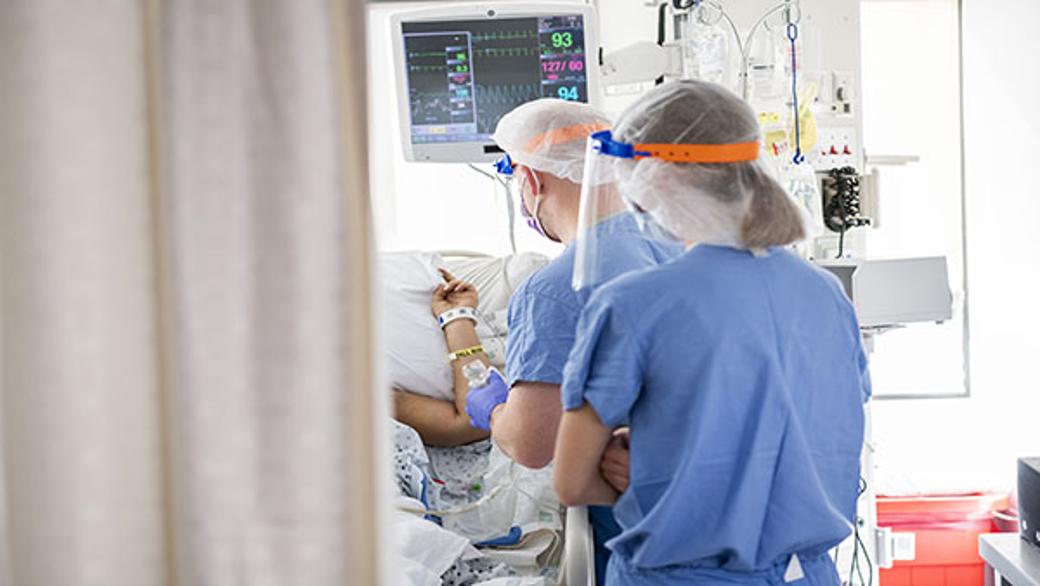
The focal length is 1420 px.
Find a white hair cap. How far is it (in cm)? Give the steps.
Pixel: (704, 184)
Opposite edges: (638, 101), (779, 245)
Apparent size = √((779 - 638)² + (245 - 101)²) = 202 px
Real size ≈ 28.0 cm
Depth = focal length · real size / apparent size = 1420 · 28.0 / 202 = 196.8 cm
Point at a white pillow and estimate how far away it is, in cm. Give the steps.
Pixel: (422, 325)
Opposite edges: (389, 361), (536, 253)
Apparent size = √((536 - 389)² + (361 - 253)²) = 182 px
Real size ≈ 37.3 cm
Depth = focal length · real size / apparent size = 1420 · 37.3 / 182 = 291.0 cm
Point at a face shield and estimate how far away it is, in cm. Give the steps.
Pixel: (621, 205)
Opposite edges: (572, 278), (758, 143)
Apparent size = √((758 - 572)² + (278 - 143)²) = 230 px
Real size ≈ 34.4 cm
Depth = focal length · real size / apparent size = 1420 · 34.4 / 230 = 212.4 cm
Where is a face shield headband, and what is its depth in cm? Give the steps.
Pixel: (671, 156)
Opposite edges: (595, 151), (760, 148)
Apparent size = √((760 - 595)² + (151 - 148)²) = 165 px
Real size ≈ 23.0 cm
Depth = focal length · real size / apparent size = 1420 · 23.0 / 165 = 197.9 cm
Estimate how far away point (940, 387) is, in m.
4.073
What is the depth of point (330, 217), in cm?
161.8
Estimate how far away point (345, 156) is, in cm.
162.1
